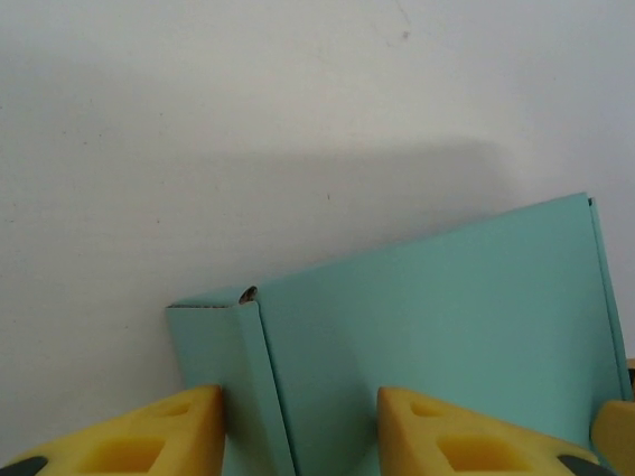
State whether the teal-green thin corrugated-card paper box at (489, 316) appears left or right of the gripper.
a) right
b) left
a

How far does the hand need to go straight ahead to be even with the teal-green thin corrugated-card paper box?
2.5 centimetres.

Where does the teal-green thin corrugated-card paper box lie vertically with respect to the gripper's line of approach, according to the wrist camera?
Up 0.7 centimetres.

